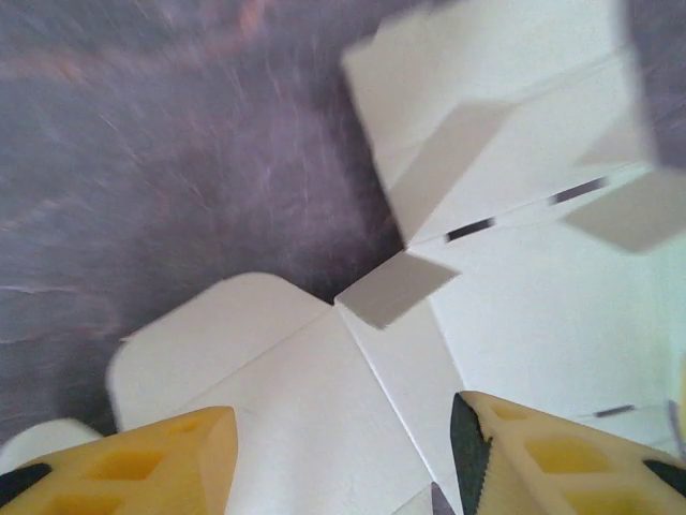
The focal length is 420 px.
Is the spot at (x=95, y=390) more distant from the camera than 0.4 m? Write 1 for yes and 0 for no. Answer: 0
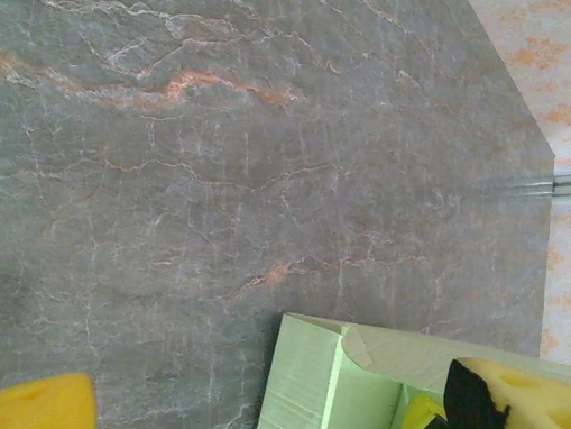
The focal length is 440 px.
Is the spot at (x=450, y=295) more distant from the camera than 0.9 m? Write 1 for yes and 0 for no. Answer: 0
